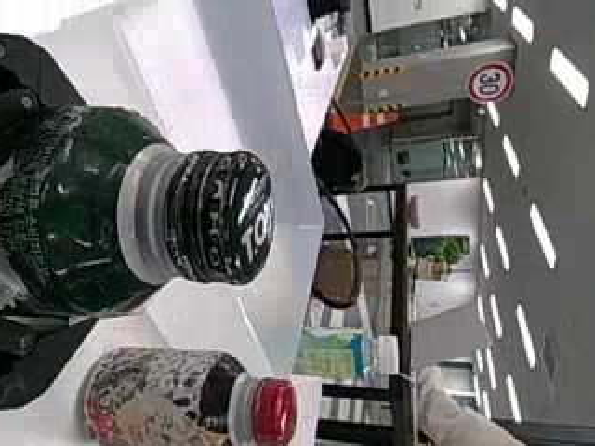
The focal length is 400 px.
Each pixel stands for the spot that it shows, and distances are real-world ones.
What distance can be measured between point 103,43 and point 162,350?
0.190 m

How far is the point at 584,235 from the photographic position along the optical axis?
186.00 inches

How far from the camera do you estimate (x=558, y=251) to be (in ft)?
18.024

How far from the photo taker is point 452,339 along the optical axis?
4.316 feet

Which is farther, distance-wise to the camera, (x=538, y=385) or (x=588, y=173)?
(x=538, y=385)

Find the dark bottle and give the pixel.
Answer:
(84, 214)

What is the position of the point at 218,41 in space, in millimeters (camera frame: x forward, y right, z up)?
(448, -90, 205)

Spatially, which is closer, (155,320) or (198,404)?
(198,404)

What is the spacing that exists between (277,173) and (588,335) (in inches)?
220.55

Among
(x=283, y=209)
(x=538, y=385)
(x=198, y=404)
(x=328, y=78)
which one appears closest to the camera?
(x=198, y=404)

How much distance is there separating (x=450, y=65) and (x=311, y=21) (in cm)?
709.1

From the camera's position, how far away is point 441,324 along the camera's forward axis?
1.404 meters

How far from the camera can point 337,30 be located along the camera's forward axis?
1704 mm

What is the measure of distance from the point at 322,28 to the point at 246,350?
1.450 metres

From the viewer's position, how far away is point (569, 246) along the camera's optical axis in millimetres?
5149

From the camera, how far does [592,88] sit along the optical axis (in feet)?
14.092

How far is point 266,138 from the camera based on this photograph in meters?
0.505

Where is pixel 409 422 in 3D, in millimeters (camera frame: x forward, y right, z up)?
(1289, 351, -631)
